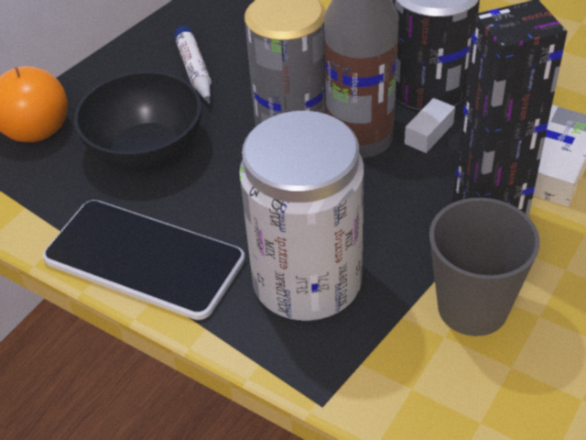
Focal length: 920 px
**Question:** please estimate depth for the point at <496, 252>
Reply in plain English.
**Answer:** I'd say 67.4 cm.

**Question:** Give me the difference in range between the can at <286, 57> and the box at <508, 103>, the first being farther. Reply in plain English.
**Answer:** 12.0 cm farther.

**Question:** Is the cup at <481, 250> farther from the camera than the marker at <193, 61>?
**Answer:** No.

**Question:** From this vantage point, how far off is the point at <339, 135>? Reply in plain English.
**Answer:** Looks like 61.4 cm.

